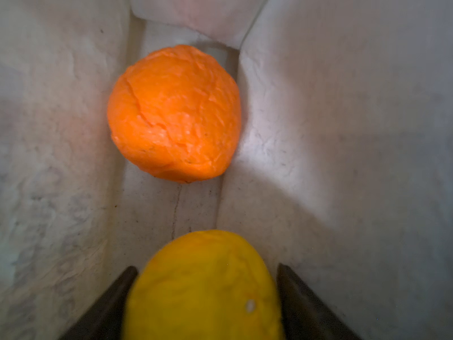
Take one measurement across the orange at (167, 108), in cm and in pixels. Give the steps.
True span ≈ 7.3 cm
Edge pixels: (115, 84), (238, 141)
Apparent span = √((238 − 115)² + (141 − 84)²) = 136 px
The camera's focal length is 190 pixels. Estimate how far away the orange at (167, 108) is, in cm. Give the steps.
Distance = focal length × true span / apparent span = 190 × 7.3 / 136 = 10.2 cm
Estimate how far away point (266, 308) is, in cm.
7.6
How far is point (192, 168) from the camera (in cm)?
10.3
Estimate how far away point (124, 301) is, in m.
0.078
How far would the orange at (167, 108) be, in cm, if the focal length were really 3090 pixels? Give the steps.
Distance = focal length × true span / apparent span = 3090 × 7.3 / 136 = 165.9 cm
